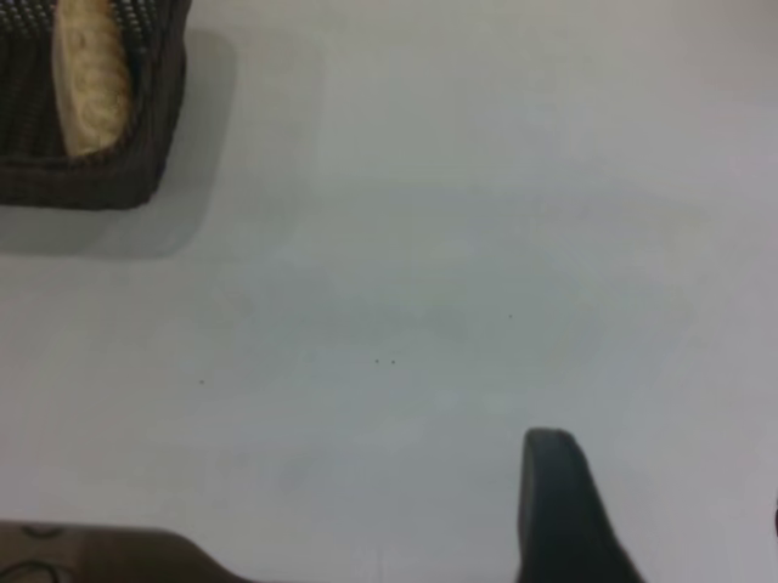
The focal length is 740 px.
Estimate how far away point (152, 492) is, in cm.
42.2
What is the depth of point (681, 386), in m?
0.437
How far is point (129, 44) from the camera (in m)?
0.542
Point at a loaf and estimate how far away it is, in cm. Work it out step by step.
Location: (91, 73)
Endpoints: (53, 80), (128, 71)
Span in pixels = sqrt((128 - 53)^2 + (80 - 71)^2) = 76 px
Actual span: about 5.1 cm
Distance from the camera = focal length * actual span / span in pixels = 740 * 5.1 / 76 = 49.7 cm
